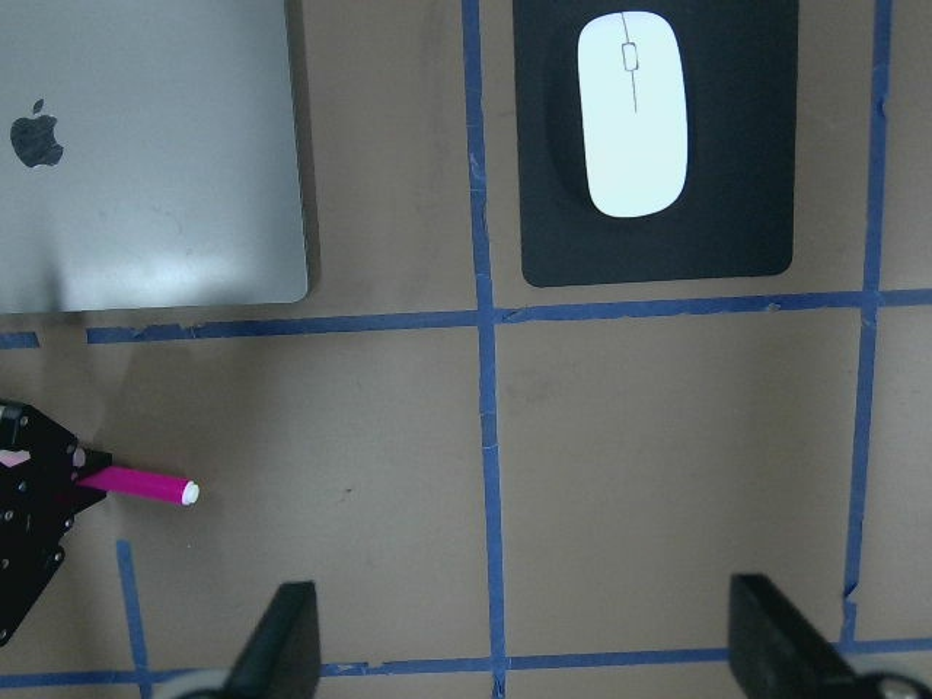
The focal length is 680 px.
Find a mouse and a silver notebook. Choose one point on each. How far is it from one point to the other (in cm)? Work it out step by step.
Mouse: pixel (632, 93), depth ≈ 37.4 cm
Silver notebook: pixel (150, 192), depth ≈ 40.1 cm
Offset across the image ≈ 28.3 cm
Depth offset = 40.1 - 37.4 = 2.7 cm
Total distance = √(offset across the image² + depth offset²) = √(28.3² + 2.7²) = 28.4 cm
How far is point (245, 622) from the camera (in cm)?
46.1
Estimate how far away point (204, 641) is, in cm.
46.4
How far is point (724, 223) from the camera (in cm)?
41.0
